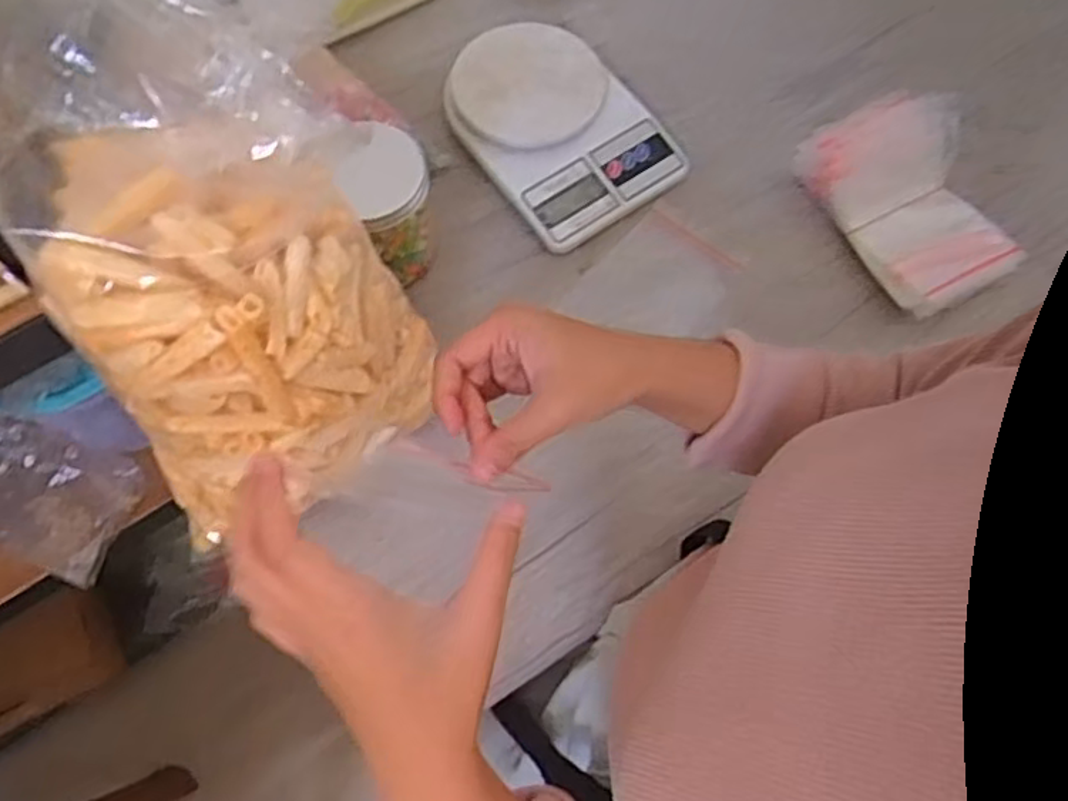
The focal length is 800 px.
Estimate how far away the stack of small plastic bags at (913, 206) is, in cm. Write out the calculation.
Edge pixels: (859, 108), (957, 302)
True span ≈ 18.2 cm
Apparent span = sqrt((957 - 859)^2 + (302 - 108)^2) = 217 px
Depth = focal length * true span / apparent span = 800 * 18.2 / 217 = 67.1 cm
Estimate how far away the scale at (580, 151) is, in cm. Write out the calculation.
Edge pixels: (477, 35), (624, 218)
True span ≈ 20.8 cm
Apparent span = sqrt((624 - 477)^2 + (218 - 35)^2) = 235 px
Depth = focal length * true span / apparent span = 800 * 20.8 / 235 = 70.8 cm
